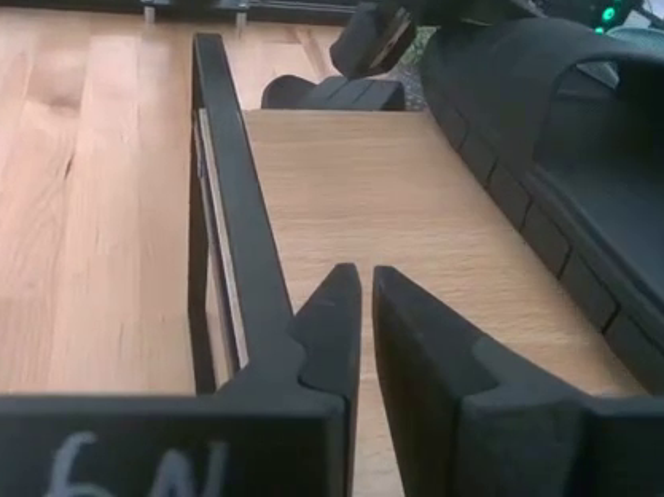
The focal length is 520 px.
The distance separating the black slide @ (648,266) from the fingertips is 10.6 centimetres.
